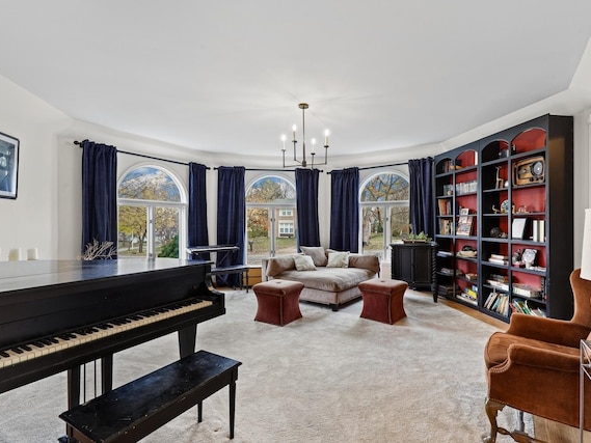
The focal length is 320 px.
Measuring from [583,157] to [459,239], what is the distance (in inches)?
80.4

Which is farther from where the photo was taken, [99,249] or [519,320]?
[99,249]

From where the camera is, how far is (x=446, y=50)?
2430 millimetres

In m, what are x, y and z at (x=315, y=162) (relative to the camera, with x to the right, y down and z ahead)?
(0.42, -1.24, 6.61)

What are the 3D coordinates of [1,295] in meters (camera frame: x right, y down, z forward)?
(-1.22, 0.31, 1.36)

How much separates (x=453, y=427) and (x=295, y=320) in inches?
95.1

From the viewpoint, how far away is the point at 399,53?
2.49 meters

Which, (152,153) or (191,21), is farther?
(152,153)

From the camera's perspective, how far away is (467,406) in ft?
6.88

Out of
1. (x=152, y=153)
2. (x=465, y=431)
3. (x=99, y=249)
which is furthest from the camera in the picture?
(x=152, y=153)

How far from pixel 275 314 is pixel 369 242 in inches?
125

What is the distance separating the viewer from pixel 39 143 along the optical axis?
3.86m

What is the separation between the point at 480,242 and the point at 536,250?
0.70 meters

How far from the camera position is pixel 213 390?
5.86ft

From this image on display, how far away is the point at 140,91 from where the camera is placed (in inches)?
131

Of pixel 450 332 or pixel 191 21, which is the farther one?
pixel 450 332

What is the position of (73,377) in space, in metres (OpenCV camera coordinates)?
(-1.23, 0.86, 1.80)

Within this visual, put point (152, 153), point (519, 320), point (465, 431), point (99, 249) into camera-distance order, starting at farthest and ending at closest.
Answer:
1. point (152, 153)
2. point (99, 249)
3. point (519, 320)
4. point (465, 431)

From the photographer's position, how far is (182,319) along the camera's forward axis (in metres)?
2.03

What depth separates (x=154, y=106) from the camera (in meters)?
3.74

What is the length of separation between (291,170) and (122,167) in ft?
9.34

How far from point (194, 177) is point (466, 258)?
4.86 meters

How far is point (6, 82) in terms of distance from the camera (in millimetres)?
3047
